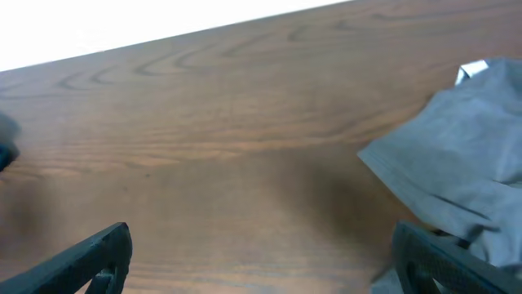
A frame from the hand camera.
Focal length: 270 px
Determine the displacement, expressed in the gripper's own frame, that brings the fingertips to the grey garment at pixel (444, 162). Right 217 mm; down 74 mm; forward 202 mm
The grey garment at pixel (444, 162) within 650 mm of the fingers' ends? Yes
